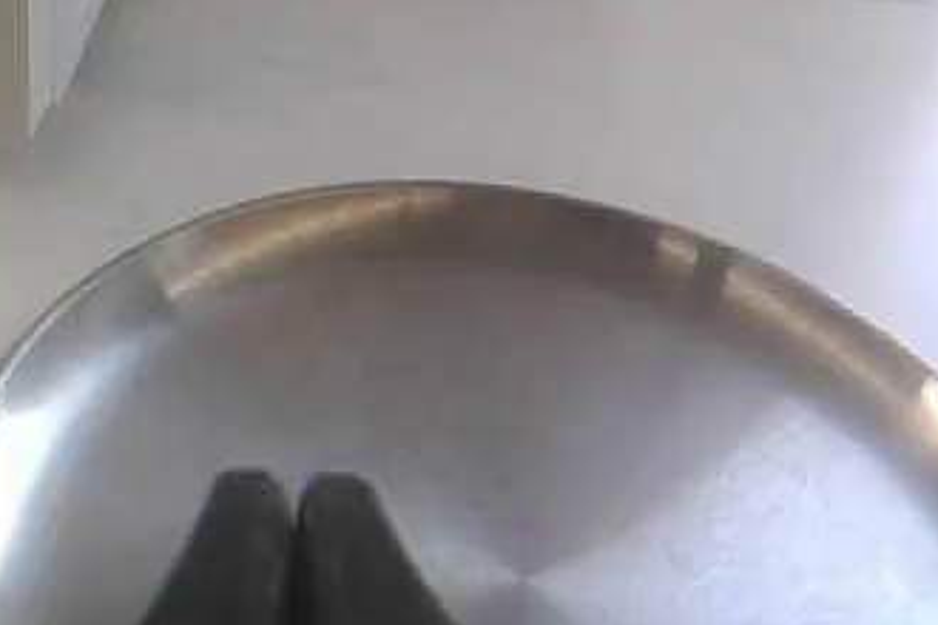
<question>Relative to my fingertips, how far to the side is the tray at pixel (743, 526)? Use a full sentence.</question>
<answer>For the fingers to line up with the tray at pixel (743, 526), the hand should shift 11.1 cm to the right.</answer>
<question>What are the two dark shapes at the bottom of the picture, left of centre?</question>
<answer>Gripper fingers</answer>
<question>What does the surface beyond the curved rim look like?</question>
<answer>A plain, pale grey surface</answer>
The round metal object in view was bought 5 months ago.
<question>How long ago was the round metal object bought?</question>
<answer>5 months ago</answer>
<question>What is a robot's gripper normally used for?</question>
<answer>Grasping and holding objects</answer>
